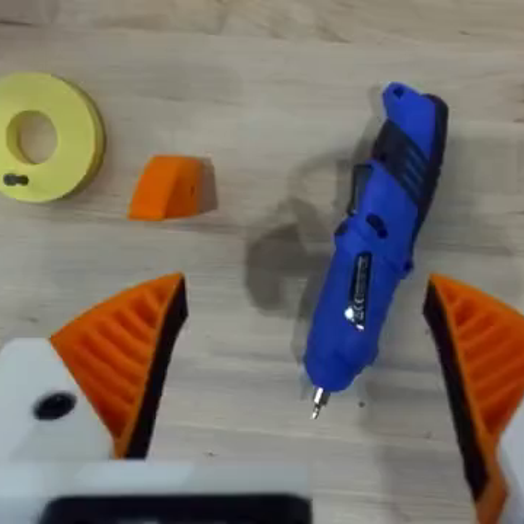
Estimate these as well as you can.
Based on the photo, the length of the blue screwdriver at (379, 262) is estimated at twenty-three centimetres.
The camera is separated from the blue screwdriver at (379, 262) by thirty-four centimetres.
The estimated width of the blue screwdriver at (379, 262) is five centimetres.
